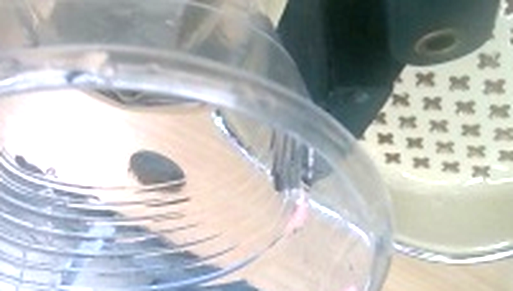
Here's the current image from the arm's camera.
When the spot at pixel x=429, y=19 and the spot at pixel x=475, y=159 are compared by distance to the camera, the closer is the spot at pixel x=429, y=19.
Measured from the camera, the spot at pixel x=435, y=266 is 45 centimeters away.
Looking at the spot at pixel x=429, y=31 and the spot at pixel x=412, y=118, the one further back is the spot at pixel x=412, y=118.
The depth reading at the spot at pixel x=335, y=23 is 8 centimeters.
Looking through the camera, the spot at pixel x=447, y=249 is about 23 centimeters away.
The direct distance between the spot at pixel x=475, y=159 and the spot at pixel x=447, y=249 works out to 4 centimeters.
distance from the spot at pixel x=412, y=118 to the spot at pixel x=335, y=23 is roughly 16 centimeters
